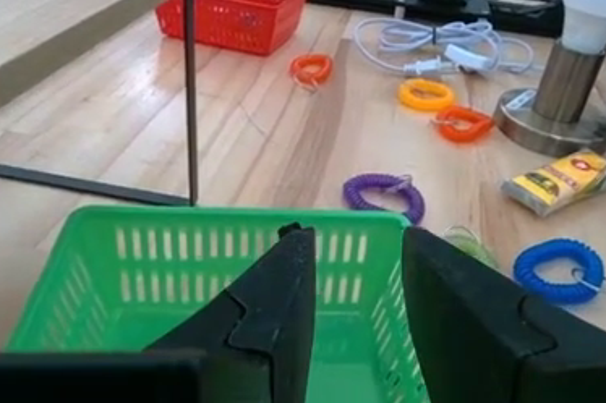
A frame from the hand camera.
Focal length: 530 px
Going from the bottom of the image toward the top, which do you get to later: the blue coil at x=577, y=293 or the yellow printed packet at x=580, y=175? the yellow printed packet
One statement says the blue coil is right of the image centre; another says it is left. Which should be rejected, the second or the first? the second
